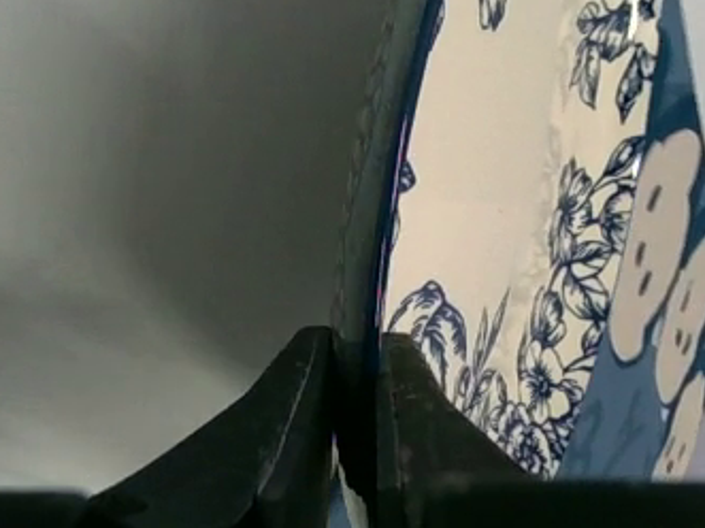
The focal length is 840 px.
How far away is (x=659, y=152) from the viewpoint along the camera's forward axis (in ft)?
1.47

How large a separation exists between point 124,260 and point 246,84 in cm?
4.9

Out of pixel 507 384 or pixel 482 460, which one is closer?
pixel 482 460

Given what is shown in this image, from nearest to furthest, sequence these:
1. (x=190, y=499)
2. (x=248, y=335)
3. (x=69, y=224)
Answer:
(x=190, y=499), (x=69, y=224), (x=248, y=335)

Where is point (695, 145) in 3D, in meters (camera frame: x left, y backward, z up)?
(-0.211, -0.501, 0.073)

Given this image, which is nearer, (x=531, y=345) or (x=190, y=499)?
(x=190, y=499)

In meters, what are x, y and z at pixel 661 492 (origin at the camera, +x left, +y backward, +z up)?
(-0.013, -0.034, -0.009)

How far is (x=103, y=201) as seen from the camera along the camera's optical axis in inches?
6.62

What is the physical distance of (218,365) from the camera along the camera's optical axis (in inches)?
8.25

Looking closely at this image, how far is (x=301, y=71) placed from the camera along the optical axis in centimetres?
20.4

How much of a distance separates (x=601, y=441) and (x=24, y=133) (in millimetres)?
433

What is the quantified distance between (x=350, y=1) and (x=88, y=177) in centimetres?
8.6

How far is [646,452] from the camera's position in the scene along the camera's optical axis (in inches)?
24.20

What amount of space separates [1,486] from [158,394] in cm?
4.0

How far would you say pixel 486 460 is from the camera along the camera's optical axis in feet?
0.28

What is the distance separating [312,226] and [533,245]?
70 mm

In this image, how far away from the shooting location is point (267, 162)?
204 mm

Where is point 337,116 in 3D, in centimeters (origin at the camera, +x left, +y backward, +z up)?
(0.4, -21.9, 3.9)

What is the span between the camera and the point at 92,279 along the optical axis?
0.563 feet

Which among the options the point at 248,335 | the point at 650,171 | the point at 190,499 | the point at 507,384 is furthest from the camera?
the point at 650,171

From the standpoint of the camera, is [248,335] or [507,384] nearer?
[248,335]

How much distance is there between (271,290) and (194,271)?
0.03 metres

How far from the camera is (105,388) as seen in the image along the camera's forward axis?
0.597 feet
